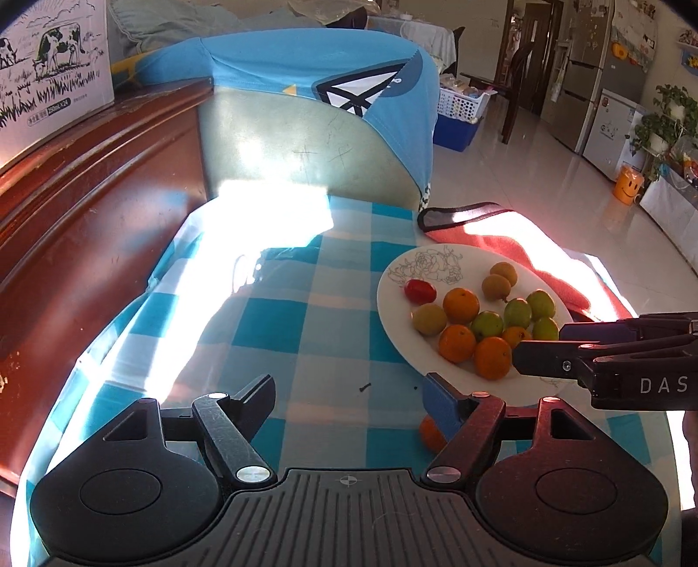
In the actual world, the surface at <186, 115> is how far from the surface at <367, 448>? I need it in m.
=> 0.398
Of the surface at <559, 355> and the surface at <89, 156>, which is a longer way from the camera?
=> surface at <89, 156>
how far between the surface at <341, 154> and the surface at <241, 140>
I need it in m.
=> 0.138
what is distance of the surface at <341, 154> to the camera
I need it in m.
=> 0.394
